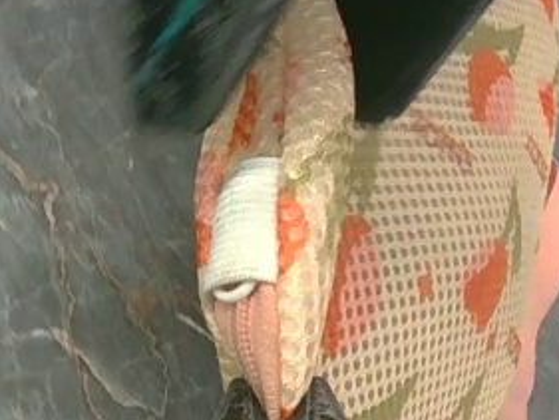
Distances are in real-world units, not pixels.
Operator: What's the as-the-crow-flies distance from pixel 257,383 to pixel 474,90?
Robot: ~0.11 m
Operator: What's the camera's distance to pixel 239,8?
Robot: It's roughly 0.11 m from the lens.
Operator: Pixel 384,98 — depth?
Robot: I'd say 0.17 m.
Operator: I'd like the distance from the camera to pixel 4,273.
Robot: The depth is 0.26 m.
Operator: Tell me how far into the scene pixel 474,90 sits, measured from the camera.
Robot: About 0.21 m from the camera.
Operator: Distance, pixel 241,301 to pixel 4,273?
Robot: About 0.15 m apart.
